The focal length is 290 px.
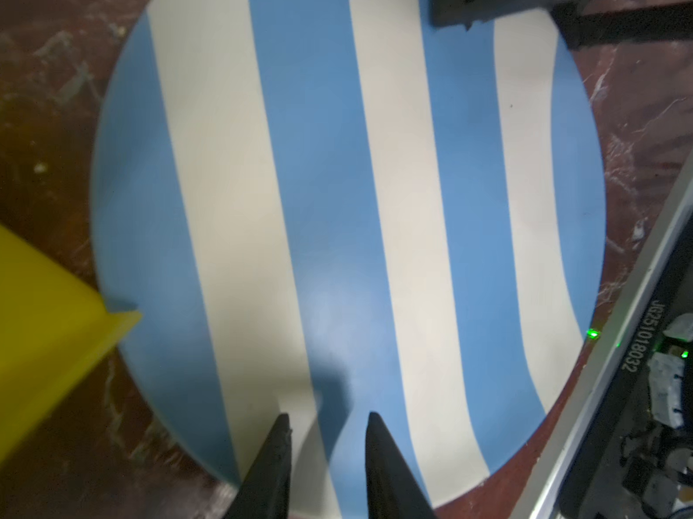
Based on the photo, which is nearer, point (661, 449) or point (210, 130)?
point (210, 130)

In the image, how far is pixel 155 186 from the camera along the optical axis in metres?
0.083

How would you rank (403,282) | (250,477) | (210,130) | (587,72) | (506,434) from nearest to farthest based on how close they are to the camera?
1. (250,477)
2. (210,130)
3. (403,282)
4. (506,434)
5. (587,72)

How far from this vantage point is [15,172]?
2.90 inches

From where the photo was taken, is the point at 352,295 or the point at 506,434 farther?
the point at 506,434

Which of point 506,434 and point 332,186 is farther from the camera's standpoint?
point 506,434

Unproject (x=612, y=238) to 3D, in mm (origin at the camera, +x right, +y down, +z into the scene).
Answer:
(146, -11, 173)

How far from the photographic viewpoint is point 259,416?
0.097 meters

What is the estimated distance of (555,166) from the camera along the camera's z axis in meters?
0.143

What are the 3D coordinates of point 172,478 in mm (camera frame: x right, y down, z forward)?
(-56, 66, 91)

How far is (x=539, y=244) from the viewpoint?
0.141m

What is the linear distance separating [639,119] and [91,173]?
26.4cm

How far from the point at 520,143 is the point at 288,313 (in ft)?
0.393

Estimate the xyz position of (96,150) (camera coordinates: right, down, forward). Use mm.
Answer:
(-71, -29, 79)

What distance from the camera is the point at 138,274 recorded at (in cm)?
8.3

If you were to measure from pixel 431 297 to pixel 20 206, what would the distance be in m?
0.132

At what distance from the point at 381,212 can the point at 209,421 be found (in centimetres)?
8.8

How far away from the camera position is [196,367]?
90 millimetres

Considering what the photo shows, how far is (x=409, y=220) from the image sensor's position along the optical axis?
11.4cm

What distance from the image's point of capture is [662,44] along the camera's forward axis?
0.185m

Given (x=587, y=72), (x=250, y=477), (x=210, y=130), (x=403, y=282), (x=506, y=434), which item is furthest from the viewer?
(x=587, y=72)

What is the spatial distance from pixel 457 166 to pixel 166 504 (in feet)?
0.495

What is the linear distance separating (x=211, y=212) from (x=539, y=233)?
0.456 ft
